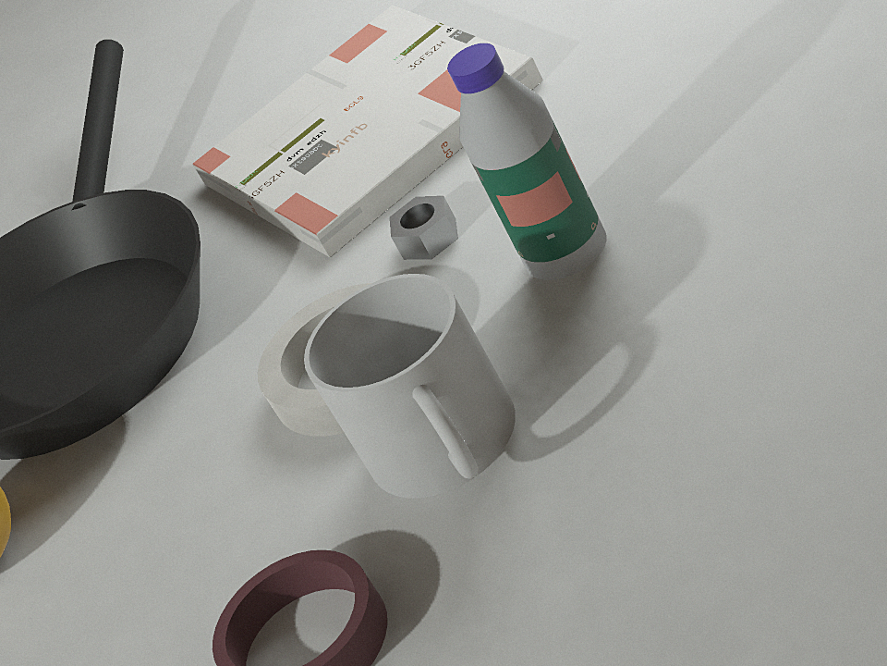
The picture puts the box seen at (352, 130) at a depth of 1.39 m.
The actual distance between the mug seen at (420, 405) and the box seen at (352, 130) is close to 0.39 m.
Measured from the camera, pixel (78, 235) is 1.44 m away.
